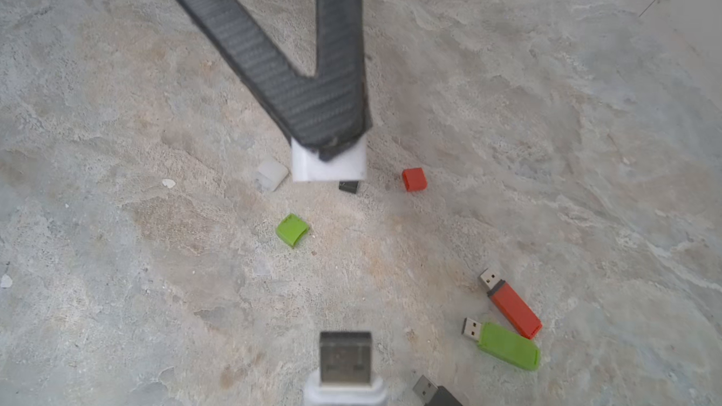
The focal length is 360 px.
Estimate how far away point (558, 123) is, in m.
0.364
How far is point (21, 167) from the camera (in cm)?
26.0
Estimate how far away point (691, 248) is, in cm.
32.8
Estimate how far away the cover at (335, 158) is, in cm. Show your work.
Actual size ≈ 1.8 cm
Edges: (291, 160), (366, 158)
Size in pixels = sqrt((366 - 291)^2 + (160 - 158)^2) = 75 px
Depth = focal length * actual size / size in pixels = 360 * 1.8 / 75 = 8.6 cm
